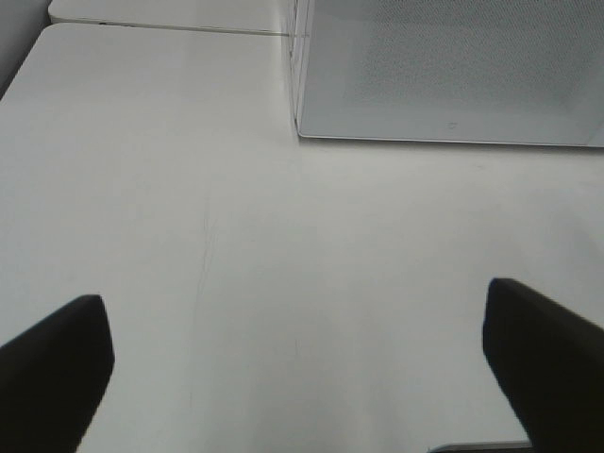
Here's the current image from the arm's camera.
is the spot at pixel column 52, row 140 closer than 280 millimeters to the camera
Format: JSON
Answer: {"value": false}
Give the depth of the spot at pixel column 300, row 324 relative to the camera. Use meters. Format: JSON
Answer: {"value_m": 0.382}
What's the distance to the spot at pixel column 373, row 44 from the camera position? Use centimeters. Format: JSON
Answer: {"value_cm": 42.9}
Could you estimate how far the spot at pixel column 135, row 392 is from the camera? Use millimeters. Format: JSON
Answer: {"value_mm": 337}
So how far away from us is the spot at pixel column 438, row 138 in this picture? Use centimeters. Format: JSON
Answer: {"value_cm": 52.3}
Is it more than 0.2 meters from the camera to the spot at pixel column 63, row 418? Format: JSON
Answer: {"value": false}
